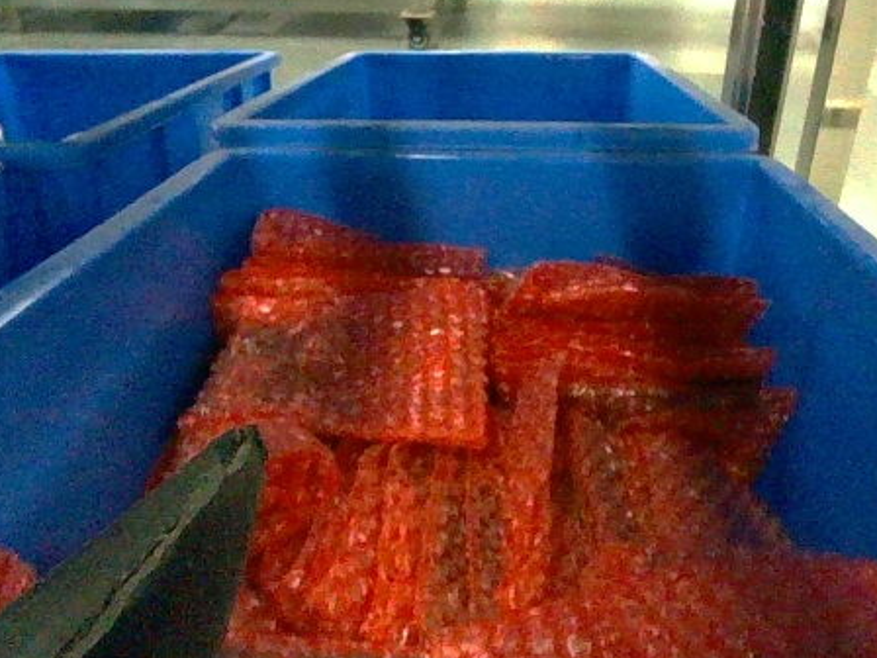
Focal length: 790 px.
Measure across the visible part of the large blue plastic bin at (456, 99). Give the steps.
Real size: about 35.1 cm
Edges: (263, 97), (719, 104)
Size in the image = sqrt((719 - 263)^2 + (104 - 97)^2) = 456 px
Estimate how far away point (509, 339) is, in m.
0.408
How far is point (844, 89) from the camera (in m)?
0.738
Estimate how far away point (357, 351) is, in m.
0.390
